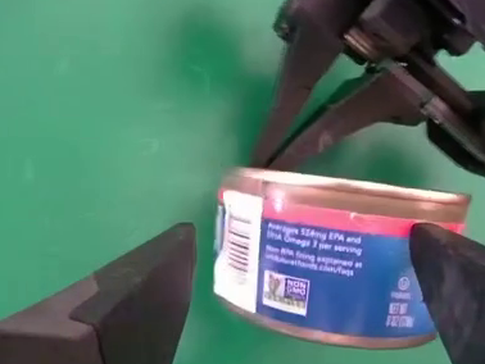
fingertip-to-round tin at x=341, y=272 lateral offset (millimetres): 9 right
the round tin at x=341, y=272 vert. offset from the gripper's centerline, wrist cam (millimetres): 8 down
